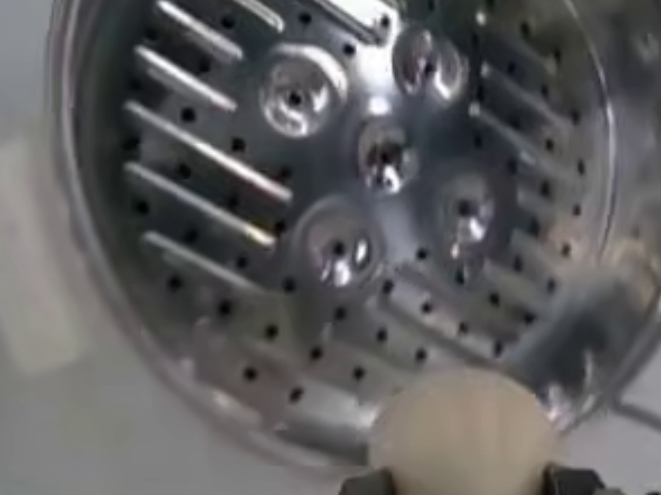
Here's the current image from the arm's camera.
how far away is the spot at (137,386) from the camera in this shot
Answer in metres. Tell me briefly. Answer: Approximately 0.488 meters.
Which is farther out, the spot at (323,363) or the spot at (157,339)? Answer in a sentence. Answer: That's the spot at (323,363).
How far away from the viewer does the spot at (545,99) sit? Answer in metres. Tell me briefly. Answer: About 0.402 meters.
